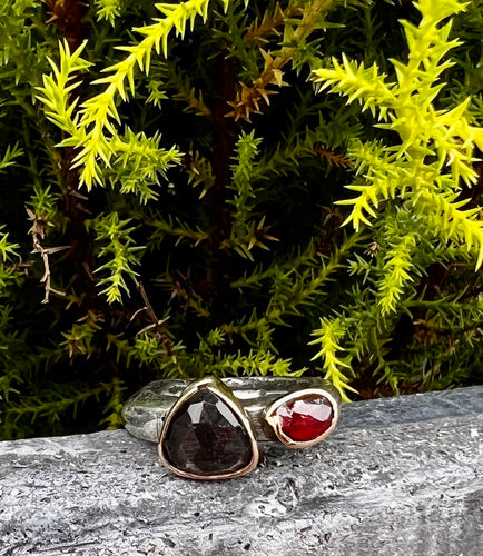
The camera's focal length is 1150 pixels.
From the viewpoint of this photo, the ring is 4 in away.
